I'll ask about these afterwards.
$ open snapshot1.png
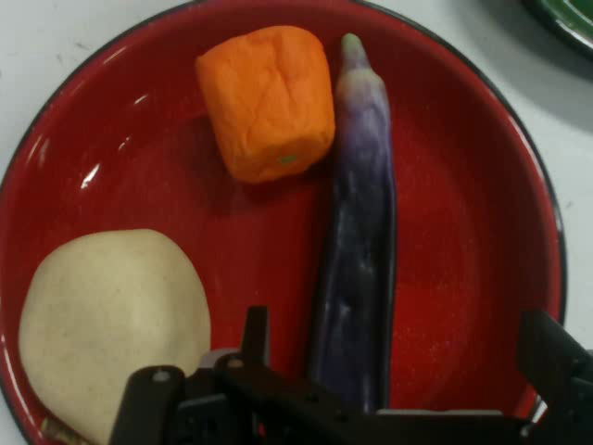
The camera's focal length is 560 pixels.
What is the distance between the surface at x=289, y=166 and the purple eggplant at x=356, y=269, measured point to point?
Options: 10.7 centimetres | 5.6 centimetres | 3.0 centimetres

5.6 centimetres

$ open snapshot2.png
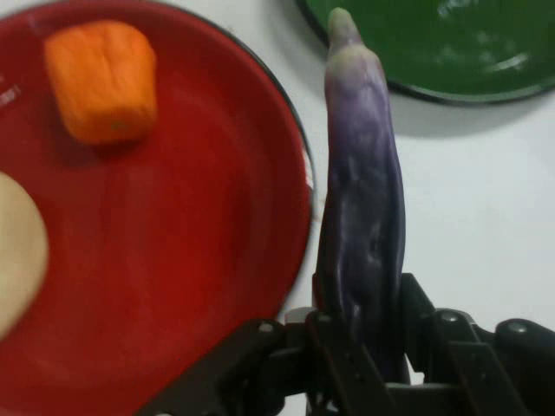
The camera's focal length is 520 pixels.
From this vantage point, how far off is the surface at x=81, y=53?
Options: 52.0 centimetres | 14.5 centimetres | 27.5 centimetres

27.5 centimetres

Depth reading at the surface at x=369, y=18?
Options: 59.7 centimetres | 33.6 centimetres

33.6 centimetres

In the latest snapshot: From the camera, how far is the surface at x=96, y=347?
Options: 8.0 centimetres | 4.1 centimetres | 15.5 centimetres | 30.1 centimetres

30.1 centimetres

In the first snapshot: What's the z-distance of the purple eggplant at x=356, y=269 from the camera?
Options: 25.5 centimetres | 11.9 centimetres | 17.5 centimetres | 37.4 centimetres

25.5 centimetres

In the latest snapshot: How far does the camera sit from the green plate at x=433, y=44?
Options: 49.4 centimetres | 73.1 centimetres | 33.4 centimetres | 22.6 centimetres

33.4 centimetres

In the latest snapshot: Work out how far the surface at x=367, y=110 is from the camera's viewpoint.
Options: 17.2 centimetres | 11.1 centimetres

17.2 centimetres

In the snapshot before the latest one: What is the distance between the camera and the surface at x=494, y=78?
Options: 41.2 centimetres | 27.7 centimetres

27.7 centimetres

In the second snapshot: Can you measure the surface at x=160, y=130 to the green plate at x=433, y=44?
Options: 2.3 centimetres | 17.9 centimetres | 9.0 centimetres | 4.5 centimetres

17.9 centimetres

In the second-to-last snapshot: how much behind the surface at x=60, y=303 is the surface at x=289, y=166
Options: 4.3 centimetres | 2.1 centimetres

4.3 centimetres

